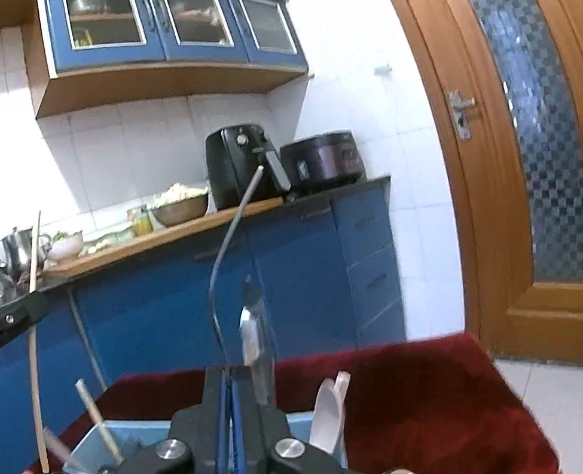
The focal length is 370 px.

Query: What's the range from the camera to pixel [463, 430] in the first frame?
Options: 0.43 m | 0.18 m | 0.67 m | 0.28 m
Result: 0.28 m
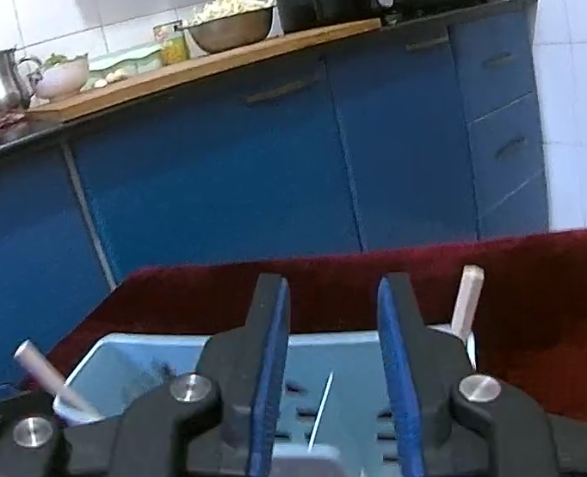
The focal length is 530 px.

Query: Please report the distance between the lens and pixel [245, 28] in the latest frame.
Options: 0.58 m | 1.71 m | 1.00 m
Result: 1.00 m
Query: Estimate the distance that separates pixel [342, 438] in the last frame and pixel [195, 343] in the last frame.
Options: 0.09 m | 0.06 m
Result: 0.09 m
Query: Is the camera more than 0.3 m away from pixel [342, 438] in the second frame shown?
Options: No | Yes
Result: No
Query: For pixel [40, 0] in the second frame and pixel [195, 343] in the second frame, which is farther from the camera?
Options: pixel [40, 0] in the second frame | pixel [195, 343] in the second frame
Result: pixel [40, 0] in the second frame
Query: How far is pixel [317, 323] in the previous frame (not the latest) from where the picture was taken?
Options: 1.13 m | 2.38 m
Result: 1.13 m
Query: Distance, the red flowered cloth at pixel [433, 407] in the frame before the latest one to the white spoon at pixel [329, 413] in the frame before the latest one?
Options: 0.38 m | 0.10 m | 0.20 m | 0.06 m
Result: 0.20 m
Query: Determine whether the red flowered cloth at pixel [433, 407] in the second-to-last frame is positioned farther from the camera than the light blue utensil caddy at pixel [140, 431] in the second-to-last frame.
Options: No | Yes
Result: Yes
